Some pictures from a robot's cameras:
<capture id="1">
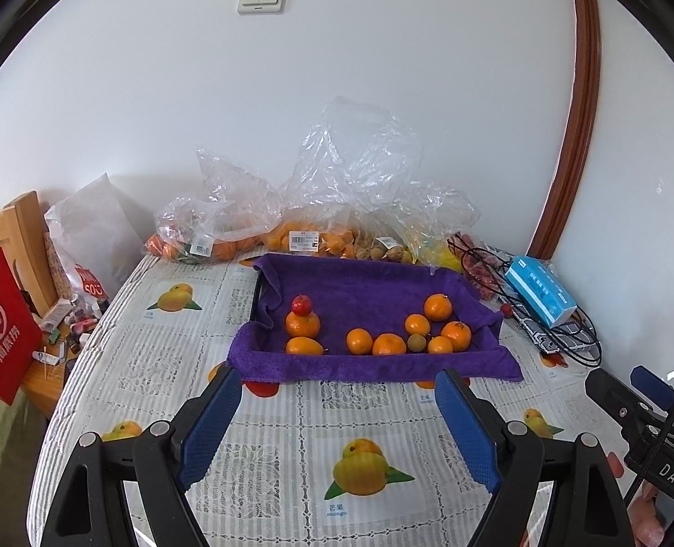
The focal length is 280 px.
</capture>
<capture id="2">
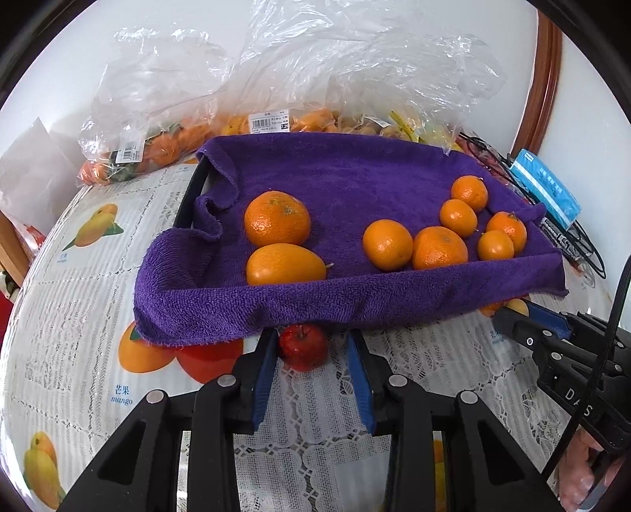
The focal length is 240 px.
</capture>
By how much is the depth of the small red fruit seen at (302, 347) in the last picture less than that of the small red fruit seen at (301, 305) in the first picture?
0.223 metres
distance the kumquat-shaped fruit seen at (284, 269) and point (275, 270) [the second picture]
Roughly 0.005 metres
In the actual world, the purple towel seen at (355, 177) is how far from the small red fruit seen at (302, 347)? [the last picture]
Roughly 0.192 metres
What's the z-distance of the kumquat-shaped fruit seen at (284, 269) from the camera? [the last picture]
Roughly 0.118 metres
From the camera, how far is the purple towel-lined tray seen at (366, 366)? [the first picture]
Roughly 0.293 metres
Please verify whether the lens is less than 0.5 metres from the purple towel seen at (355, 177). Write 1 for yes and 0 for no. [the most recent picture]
1
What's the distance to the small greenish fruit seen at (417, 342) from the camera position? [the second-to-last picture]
Roughly 0.345 metres
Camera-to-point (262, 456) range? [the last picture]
Roughly 0.086 metres
